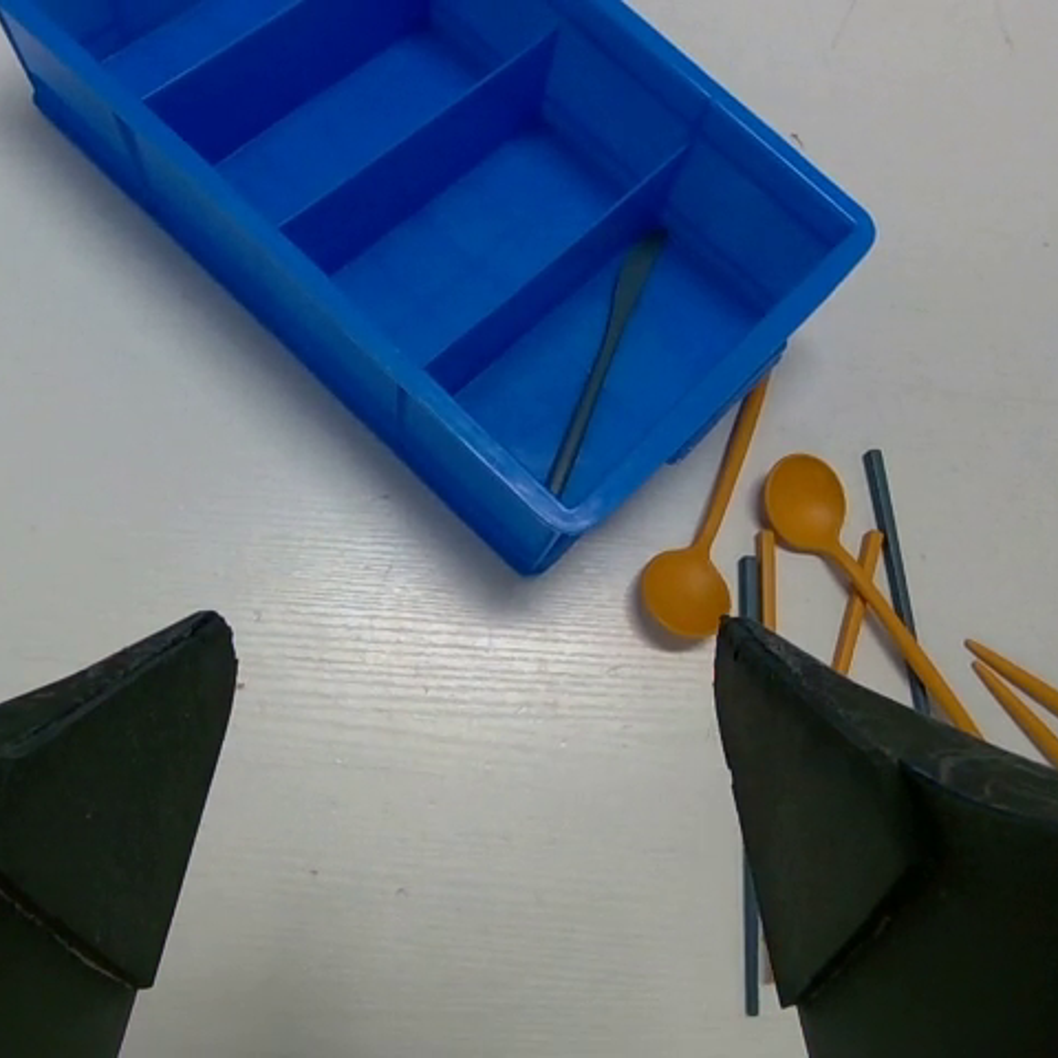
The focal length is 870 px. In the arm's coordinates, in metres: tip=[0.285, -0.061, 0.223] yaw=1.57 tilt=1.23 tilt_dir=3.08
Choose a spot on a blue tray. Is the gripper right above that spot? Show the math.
Blue tray: pixel (417, 181)
Where the gripper would land: (399, 755)
Error right in the image ≈ -0.005 m, ignoring height (the point only appears right of the landing spot because of the viewpoint)
Error up in the image ≈ 0.254 m
Image right, in the arm's axes = (cos(yaw), sin(yaw)) = (cos(1.57), sin(1.57)) = (0.001, 1.000)
Image up, in the arm's axes = (-sin(yaw), cos(yaw)) = (-1.000, 0.001)
Move = error right × image right + error up × image up = -0.005 × (0.001, 1.000) + 0.254 × (-1.000, 0.001) = (-0.254, -0.005) m
Goal = tip + move = (0.285, -0.061) + (-0.254, -0.005) = (0.031, -0.066) m
Distance to move = √((-0.254)² + (-0.005)²) = 0.254 m
Lined up (within 0.02 m)? 0.254 ≥ 0.02, so no
